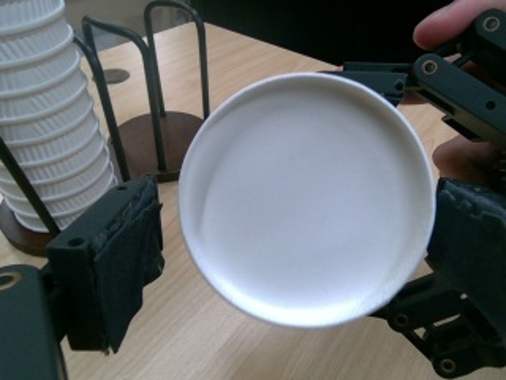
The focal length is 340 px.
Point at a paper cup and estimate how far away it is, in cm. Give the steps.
Pixel: (309, 201)
Edge pixels: (179, 200), (434, 200)
Apparent size = 434 − 179 = 255 px
True size ≈ 5.2 cm
Depth = focal length × true size / apparent size = 340 × 5.2 / 255 = 6.9 cm
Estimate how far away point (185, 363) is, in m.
0.203
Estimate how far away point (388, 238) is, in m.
0.072
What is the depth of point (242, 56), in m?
0.537
